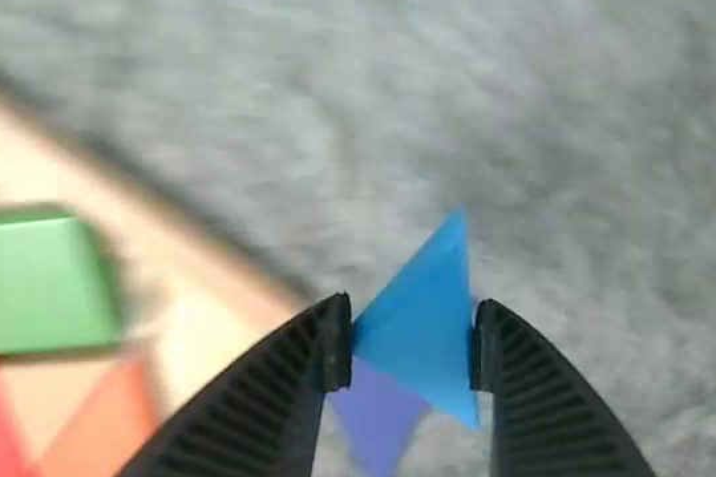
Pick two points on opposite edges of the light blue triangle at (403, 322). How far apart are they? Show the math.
Real span ≈ 2.5 cm
Opposite edges: (354, 325), (471, 318)
Span in the image = sqrt((471 - 354)^2 + (325 - 318)^2) = 117 px
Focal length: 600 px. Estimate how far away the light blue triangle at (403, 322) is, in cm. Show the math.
Distance from the camera = focal length * real span / span in the image = 600 * 2.5 / 117 = 12.8 cm
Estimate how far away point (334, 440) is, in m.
0.179
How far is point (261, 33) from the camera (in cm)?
14.0
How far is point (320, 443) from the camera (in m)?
0.179
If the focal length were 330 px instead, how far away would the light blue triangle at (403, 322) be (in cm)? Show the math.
Distance from the camera = focal length * real span / span in the image = 330 * 2.5 / 117 = 7.1 cm
